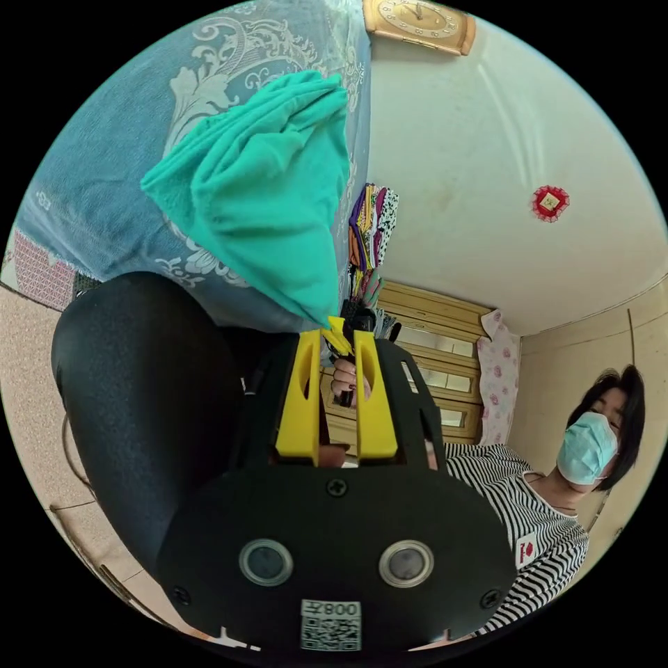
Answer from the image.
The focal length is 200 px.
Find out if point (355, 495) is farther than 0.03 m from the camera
Yes.
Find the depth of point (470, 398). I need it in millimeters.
1921 mm, roughly.
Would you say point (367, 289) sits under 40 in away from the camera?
No.
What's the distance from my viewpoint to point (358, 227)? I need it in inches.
33.6 in, roughly.
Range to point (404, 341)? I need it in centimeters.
It's about 208.4 cm away.
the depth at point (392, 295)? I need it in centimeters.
Maybe 214.7 cm.
